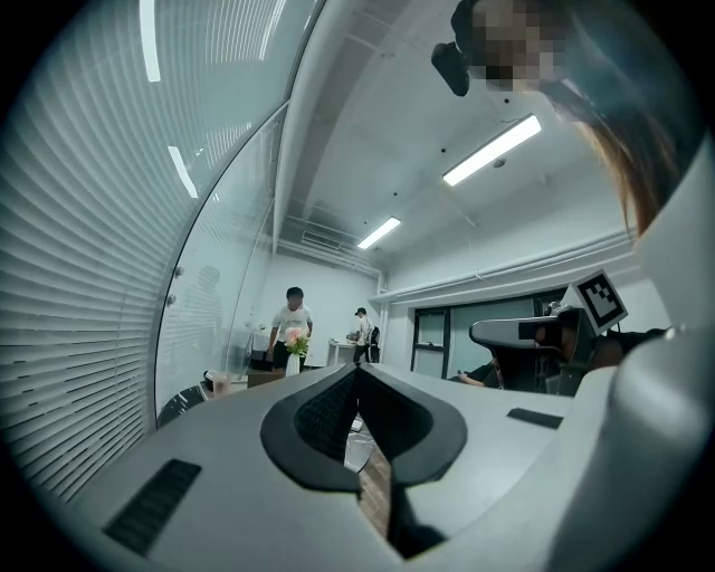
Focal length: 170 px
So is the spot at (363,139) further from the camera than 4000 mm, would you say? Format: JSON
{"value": false}
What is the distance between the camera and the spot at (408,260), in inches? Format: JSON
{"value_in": 166.1}
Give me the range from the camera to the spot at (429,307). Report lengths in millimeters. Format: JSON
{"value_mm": 3832}
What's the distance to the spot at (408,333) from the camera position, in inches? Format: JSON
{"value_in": 154.1}
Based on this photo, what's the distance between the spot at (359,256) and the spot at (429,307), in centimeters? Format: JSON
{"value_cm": 220.9}
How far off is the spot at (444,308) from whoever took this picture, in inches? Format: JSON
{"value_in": 136.9}
